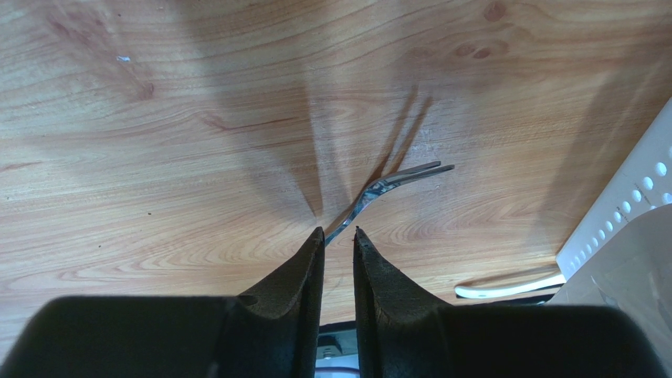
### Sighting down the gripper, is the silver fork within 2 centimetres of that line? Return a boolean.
false

